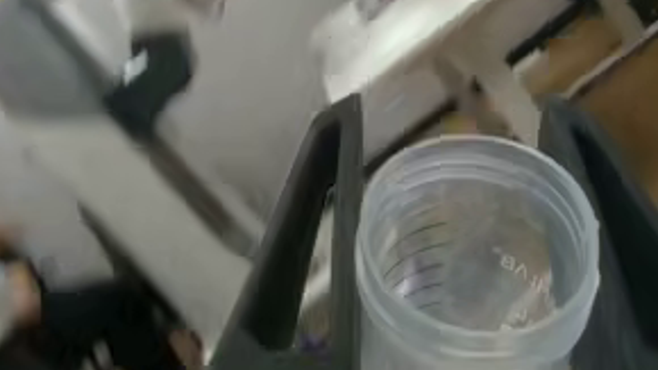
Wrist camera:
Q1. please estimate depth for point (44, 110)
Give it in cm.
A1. 174.4

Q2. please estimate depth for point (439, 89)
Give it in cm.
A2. 327.1

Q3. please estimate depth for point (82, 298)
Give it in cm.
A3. 226.1

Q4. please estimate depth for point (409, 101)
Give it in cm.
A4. 328.0

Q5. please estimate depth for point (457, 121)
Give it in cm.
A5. 313.2

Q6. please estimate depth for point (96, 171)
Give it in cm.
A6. 180.5

